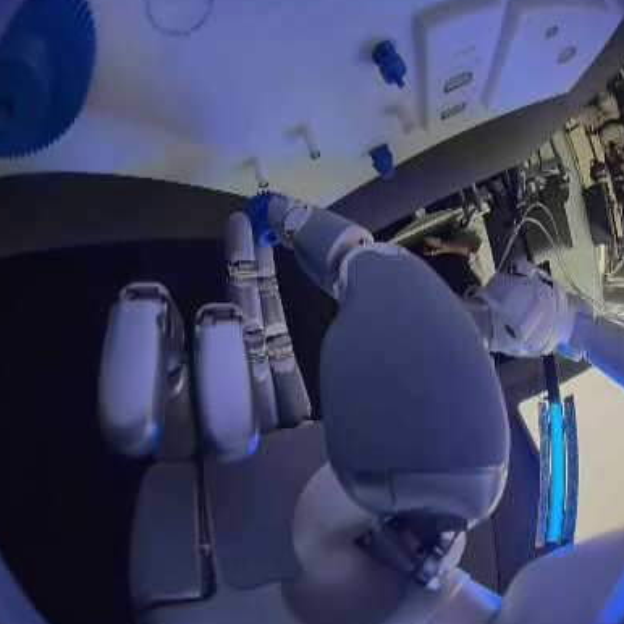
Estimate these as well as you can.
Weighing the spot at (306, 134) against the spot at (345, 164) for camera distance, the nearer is the spot at (306, 134).
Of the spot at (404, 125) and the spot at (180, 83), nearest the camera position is the spot at (180, 83).
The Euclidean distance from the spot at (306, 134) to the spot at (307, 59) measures 0.06 metres.
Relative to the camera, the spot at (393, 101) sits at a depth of 0.12 metres.
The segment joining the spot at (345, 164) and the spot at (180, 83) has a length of 0.16 metres.
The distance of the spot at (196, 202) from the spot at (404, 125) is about 0.19 metres.
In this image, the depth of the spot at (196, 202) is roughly 0.16 metres.
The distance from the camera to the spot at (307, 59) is 0.08 metres.
